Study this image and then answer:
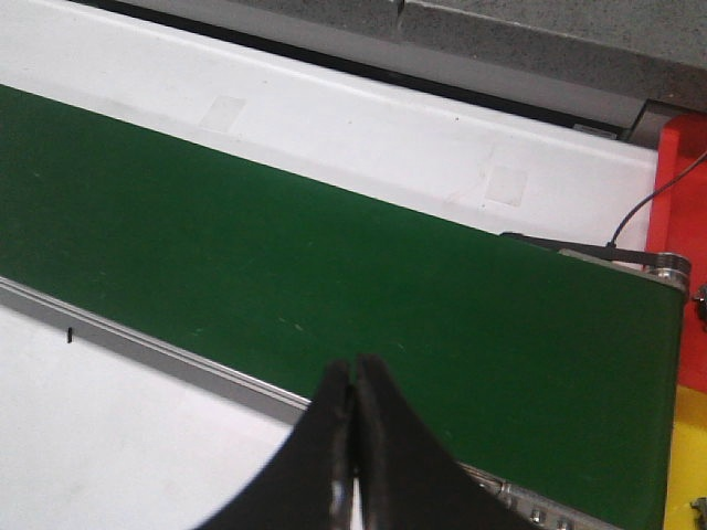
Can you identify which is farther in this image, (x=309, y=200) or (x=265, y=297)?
(x=309, y=200)

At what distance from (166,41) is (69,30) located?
0.116 meters

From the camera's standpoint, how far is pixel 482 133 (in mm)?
510

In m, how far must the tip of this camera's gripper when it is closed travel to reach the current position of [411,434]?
0.036

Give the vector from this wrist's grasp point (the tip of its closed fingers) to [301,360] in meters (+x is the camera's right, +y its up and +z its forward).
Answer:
(-0.031, -0.031, 0.200)

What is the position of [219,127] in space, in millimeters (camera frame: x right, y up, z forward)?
(-127, 121, 529)

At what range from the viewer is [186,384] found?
15.15 inches

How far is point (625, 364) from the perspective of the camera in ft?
1.013

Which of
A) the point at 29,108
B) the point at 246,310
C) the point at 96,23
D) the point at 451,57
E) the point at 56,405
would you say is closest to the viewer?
the point at 246,310

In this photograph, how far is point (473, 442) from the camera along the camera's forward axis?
11.35 inches

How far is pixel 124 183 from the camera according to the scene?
39.6cm

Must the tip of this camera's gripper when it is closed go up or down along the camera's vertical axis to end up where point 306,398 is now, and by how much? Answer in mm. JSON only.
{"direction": "down", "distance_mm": 49}

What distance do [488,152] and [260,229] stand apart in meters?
0.238

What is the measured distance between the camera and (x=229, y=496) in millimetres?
344

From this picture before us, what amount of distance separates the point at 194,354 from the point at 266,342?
42 millimetres

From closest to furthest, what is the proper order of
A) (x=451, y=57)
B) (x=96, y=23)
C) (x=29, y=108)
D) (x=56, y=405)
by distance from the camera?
1. (x=56, y=405)
2. (x=29, y=108)
3. (x=451, y=57)
4. (x=96, y=23)

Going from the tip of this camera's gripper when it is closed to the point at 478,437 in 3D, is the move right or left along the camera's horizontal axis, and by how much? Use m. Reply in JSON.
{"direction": "right", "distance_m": 0.065}

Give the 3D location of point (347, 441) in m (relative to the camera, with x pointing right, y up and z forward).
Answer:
(0.000, -0.029, 0.083)

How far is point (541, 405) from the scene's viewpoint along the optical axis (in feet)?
0.977

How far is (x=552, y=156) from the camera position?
19.31 inches

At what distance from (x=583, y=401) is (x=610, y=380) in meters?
0.021

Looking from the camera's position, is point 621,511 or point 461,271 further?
point 461,271

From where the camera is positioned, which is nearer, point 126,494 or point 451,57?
point 126,494

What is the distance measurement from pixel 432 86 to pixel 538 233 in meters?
0.192

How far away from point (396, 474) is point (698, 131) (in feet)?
1.624

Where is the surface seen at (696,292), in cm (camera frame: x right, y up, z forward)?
(25.2, -2.9, 39.9)

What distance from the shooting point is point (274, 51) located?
0.589 meters
